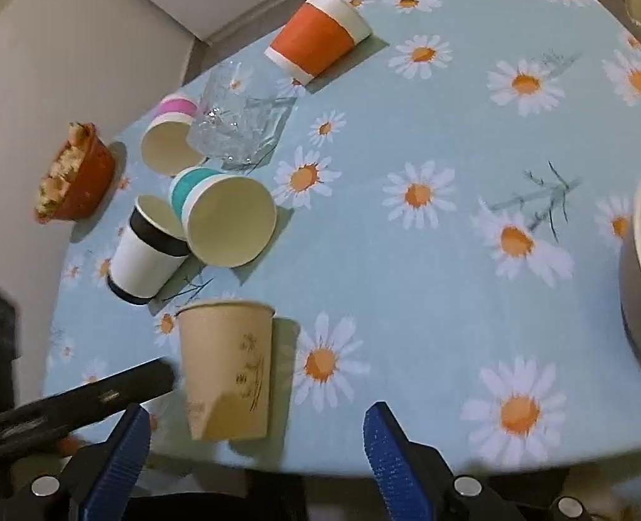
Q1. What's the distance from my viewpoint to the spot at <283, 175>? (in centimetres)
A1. approximately 33.8 centimetres

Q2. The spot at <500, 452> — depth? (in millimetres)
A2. approximately 175 millimetres

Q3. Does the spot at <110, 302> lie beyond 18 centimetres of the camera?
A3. yes

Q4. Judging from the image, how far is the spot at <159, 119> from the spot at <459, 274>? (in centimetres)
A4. approximately 32.6 centimetres

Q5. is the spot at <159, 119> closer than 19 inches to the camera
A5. yes

